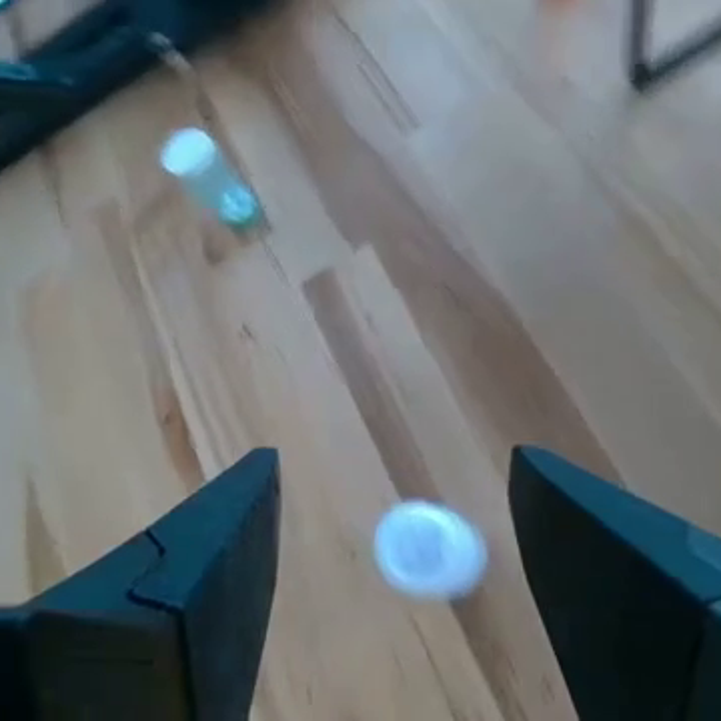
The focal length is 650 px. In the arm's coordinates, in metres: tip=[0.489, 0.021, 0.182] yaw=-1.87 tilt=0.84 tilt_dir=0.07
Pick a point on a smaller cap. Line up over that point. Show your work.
Smaller cap: at (431, 547)
Spot straight below the gripper: (535, 573)
Gap right in the picture ≈ -0.027 m
Gap up in the picture ≈ 0.004 m
Picture right, in the arm's axes = (cos(yaw), sin(yaw)) = (cos(-1.87), sin(-1.87)) = (-0.295, -0.956)
Picture up, in the arm's axes = (-sin(yaw), cos(yaw)) = (0.956, -0.295)
Move = gap right × picture right + gap up × picture up = -0.027 × (-0.295, -0.956) + 0.004 × (0.956, -0.295) = (0.012, 0.025) m
New position = tip + move = (0.489, 0.021) + (0.012, 0.025) = (0.501, 0.046) m
Distance to move = √(0.012² + 0.025²) = 0.028 m
Lined up before the move (within 0.02 m)? 0.028 ≥ 0.02, so no
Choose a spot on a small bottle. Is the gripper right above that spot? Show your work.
Small bottle: at (195, 161)
Spot straight below the gripper: (535, 573)
Gap right in the picture ≈ -0.137 m
Gap up in the picture ≈ 0.197 m
Picture right, in the arm's axes = (cos(yaw), sin(yaw)) = (cos(-1.87), sin(-1.87)) = (-0.295, -0.956)
Picture up, in the arm's axes = (-sin(yaw), cos(yaw)) = (0.956, -0.295)
Move = gap right × picture right + gap up × picture up = -0.137 × (-0.295, -0.956) + 0.197 × (0.956, -0.295) = (0.229, 0.073) m
New position = tip + move = (0.489, 0.021) + (0.229, 0.073) = (0.718, 0.094) m
Distance to move = √(0.229² + 0.073²) = 0.240 m
Lined up (within 0.02 m)? 0.240 ≥ 0.02, so no
